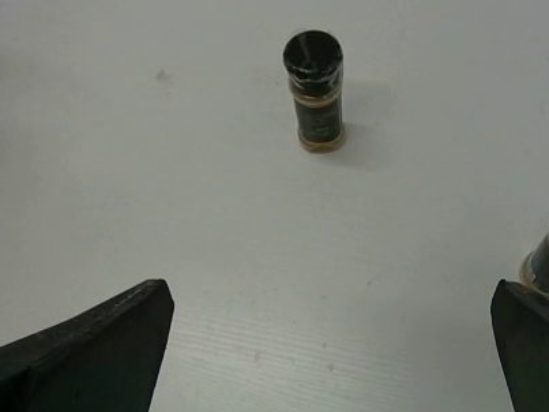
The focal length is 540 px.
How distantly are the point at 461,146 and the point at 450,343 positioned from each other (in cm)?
16.3

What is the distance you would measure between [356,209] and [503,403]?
0.175 metres

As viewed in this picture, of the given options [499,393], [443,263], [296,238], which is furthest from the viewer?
[296,238]

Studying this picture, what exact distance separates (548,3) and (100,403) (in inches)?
20.85

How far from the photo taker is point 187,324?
0.399 metres

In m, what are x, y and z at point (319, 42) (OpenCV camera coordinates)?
(0.031, -0.110, 0.364)

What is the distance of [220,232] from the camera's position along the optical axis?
0.428 metres

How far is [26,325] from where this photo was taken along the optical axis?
0.417 m

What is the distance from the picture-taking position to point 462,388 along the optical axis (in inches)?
13.78

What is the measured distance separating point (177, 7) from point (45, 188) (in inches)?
8.60

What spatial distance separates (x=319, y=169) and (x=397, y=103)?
9.3 centimetres

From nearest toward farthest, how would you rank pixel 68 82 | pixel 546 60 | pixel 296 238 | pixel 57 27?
pixel 296 238, pixel 546 60, pixel 68 82, pixel 57 27

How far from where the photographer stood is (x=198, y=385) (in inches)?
14.88

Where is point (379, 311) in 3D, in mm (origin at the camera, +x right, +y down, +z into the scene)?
(76, 76, 382)

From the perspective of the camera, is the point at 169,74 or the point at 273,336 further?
the point at 169,74

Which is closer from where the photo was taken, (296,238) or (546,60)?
(296,238)

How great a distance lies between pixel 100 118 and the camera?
495mm

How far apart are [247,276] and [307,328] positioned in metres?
0.061

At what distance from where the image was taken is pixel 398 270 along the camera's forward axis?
0.393 metres

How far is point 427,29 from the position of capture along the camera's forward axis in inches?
19.30

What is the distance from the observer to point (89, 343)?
10.5 centimetres

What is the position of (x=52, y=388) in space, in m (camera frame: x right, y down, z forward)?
(-0.037, 0.030, 0.093)
